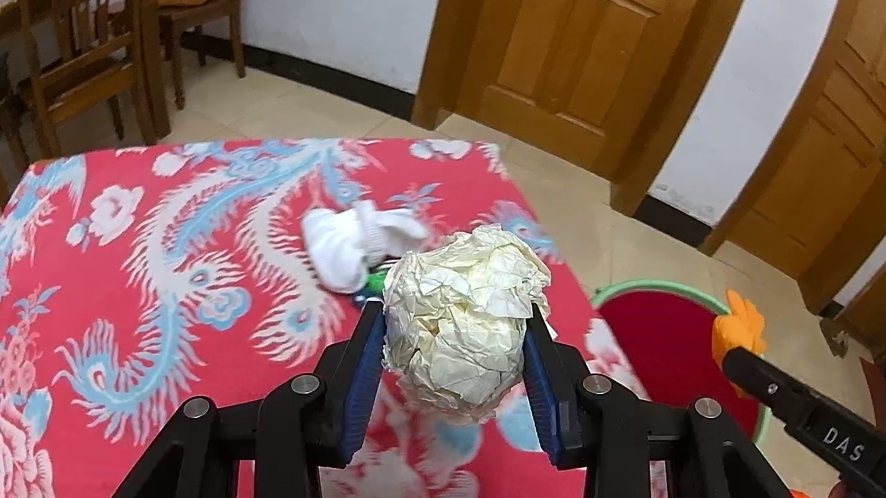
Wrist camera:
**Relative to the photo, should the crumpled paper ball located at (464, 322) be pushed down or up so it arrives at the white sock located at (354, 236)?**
Up

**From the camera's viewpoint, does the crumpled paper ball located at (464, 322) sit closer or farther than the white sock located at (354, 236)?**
Closer

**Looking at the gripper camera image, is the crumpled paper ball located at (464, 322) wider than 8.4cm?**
No

